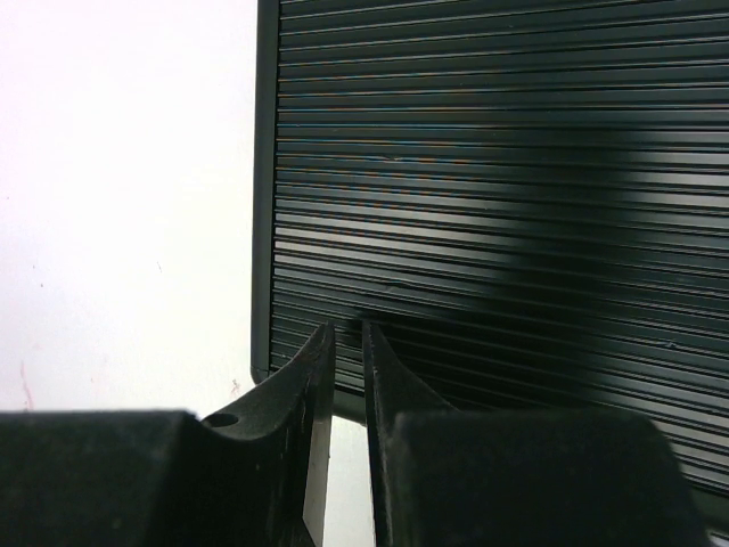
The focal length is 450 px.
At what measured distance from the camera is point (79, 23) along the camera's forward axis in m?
0.28

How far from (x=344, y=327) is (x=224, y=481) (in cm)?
11.5

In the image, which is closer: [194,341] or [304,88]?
[304,88]

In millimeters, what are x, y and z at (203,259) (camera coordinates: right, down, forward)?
(-98, -10, 266)

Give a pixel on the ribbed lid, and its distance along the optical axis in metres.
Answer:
(490, 171), 0.133 metres

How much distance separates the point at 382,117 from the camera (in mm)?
145

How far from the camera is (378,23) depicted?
0.14 meters

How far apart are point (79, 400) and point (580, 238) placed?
0.37 metres

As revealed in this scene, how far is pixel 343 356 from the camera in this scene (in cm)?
16.2

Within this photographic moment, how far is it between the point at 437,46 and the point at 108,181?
0.820ft

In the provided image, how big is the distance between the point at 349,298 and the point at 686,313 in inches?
3.94

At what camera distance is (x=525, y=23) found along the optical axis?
12.2 cm

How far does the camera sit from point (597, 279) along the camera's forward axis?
125 millimetres

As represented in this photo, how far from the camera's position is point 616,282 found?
0.404ft

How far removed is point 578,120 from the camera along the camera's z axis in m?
0.12

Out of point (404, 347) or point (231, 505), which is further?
point (404, 347)

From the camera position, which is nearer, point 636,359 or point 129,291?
point 636,359

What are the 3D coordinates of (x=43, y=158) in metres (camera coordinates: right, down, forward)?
(-0.234, -0.085, 0.320)
